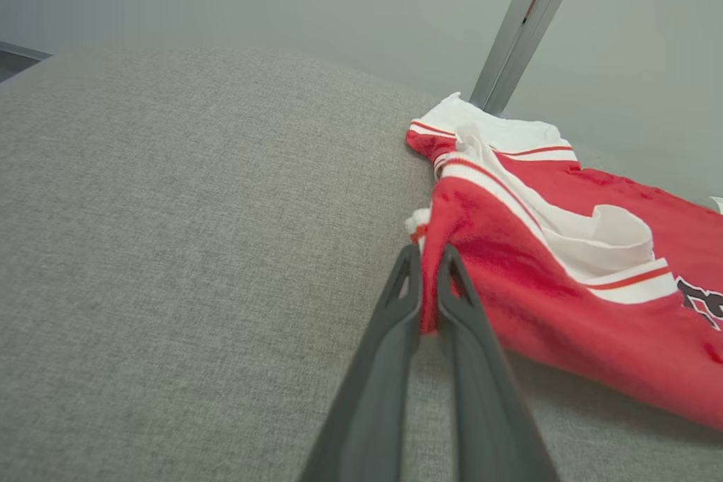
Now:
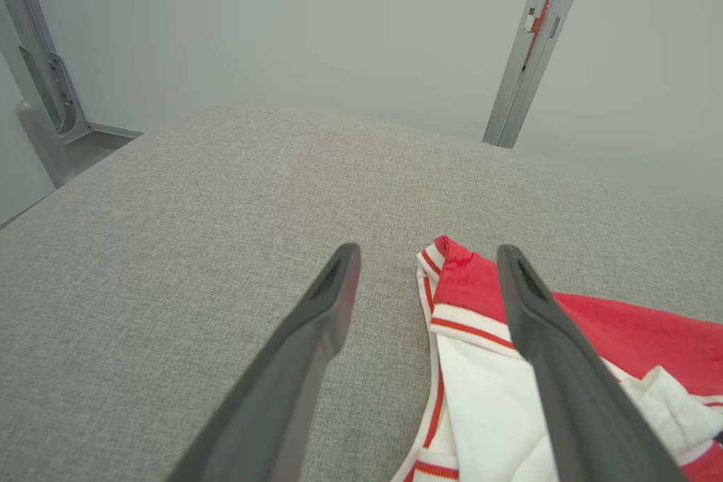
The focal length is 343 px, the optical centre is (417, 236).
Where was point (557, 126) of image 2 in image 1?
[553, 91]
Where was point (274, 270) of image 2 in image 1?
[185, 304]
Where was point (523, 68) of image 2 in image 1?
[524, 21]
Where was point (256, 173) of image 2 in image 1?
[172, 141]
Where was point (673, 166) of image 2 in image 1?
[665, 147]
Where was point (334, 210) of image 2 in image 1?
[281, 205]
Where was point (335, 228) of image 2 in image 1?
[280, 234]
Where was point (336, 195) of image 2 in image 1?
[285, 181]
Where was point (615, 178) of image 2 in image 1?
[622, 168]
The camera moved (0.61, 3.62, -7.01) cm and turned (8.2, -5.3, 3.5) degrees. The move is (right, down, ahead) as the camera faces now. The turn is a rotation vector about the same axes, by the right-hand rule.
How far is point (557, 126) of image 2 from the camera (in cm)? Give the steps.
In image 1: (553, 91)
Lens distortion: small
Without the rotation = (553, 91) rotated by (-8.2, 5.3, -3.5) degrees = (575, 133)
Parallax in x = 575 - 557 = 18 px
Pixels from centre = 575 - 417 = 158 px
Depth = (focal length · move right - pixels from centre · move ahead) / parallax = (343 · 0.61 - 158 · (-7.01)) / 18 = (209.23 - (-1107.58)) / 18 = 1316.81 / 18 = 73.2 cm
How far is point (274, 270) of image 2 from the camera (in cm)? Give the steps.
In image 1: (185, 304)
Lens distortion: small
Without the rotation = (185, 304) rotated by (-8.2, 5.3, -3.5) degrees = (226, 365)
Parallax in y = 365 - 270 = 95 px
Pixels from centre = 365 - 236 = 129 px
Depth = (focal length · move down - pixels from centre · move ahead) / parallax = (343 · 3.62 - 129 · (-7.01)) / 95 = (1241.66 - (-904.29)) / 95 = 2145.95 / 95 = 22.6 cm
